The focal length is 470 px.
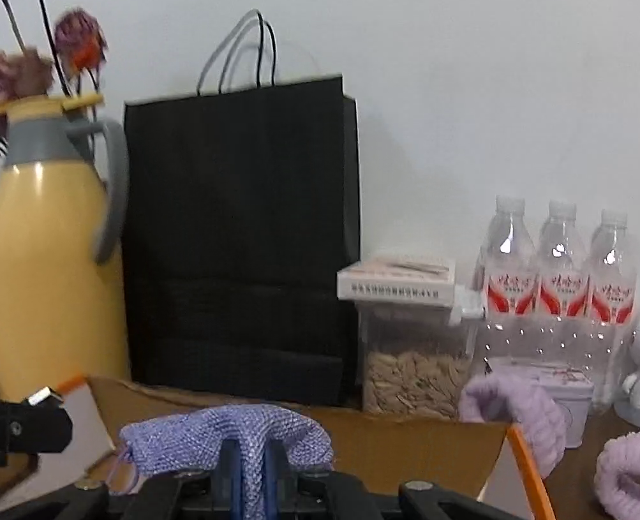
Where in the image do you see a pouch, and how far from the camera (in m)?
[192,436], 0.122 m

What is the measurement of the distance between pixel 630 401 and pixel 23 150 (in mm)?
690

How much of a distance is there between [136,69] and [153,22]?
0.073 meters

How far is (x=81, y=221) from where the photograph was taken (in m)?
0.371

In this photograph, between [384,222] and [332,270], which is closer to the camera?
[332,270]

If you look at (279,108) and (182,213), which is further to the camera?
(182,213)

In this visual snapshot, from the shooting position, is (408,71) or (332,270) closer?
(332,270)

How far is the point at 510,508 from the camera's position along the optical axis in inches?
9.01

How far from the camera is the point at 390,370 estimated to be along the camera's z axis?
42.4 cm

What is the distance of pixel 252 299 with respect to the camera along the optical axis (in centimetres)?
46.3

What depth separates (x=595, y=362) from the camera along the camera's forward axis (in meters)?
0.457

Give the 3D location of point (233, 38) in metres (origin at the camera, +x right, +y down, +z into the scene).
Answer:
(-0.098, -0.286, 0.553)

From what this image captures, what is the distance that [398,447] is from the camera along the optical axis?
29.7 centimetres

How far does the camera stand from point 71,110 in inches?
14.67

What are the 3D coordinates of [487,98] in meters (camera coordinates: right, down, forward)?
(0.194, -0.189, 0.500)

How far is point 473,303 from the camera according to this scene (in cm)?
40.5

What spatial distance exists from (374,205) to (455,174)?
0.331 feet

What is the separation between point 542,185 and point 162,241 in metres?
0.428
